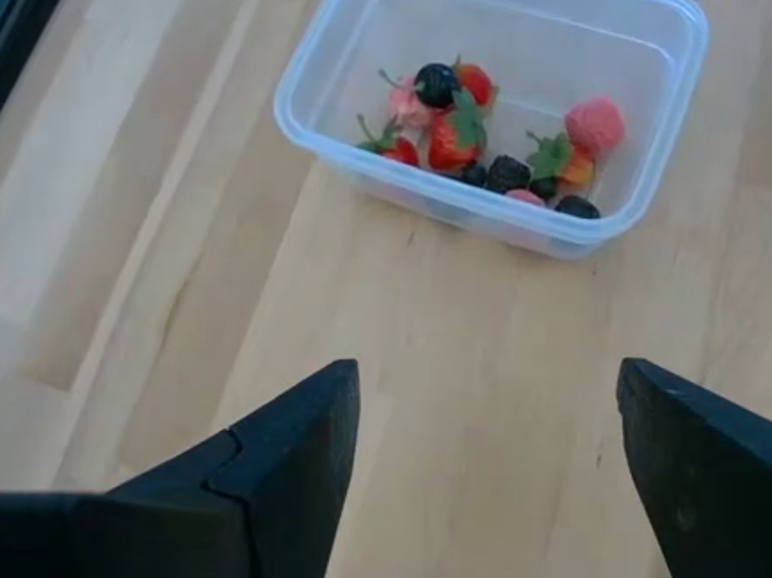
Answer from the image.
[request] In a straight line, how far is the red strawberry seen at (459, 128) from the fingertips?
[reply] 234 millimetres, roughly.
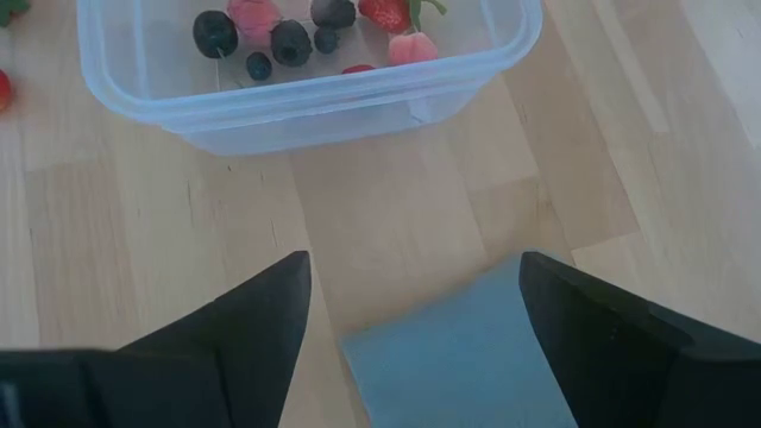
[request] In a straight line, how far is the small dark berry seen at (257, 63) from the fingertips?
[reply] 173 millimetres, roughly.
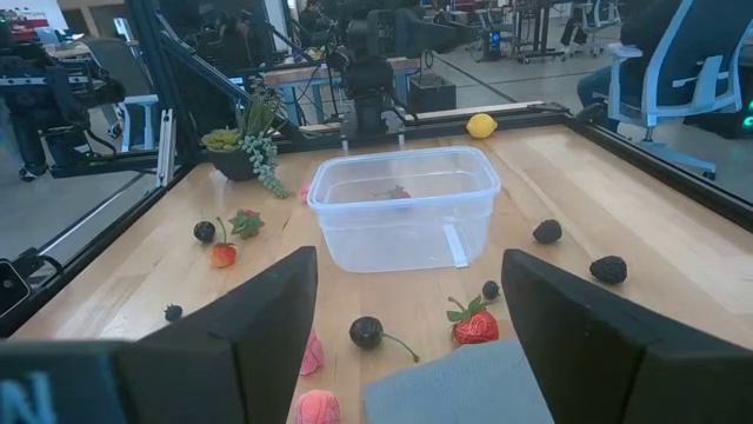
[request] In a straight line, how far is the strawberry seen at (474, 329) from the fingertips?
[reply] 175 millimetres, roughly.
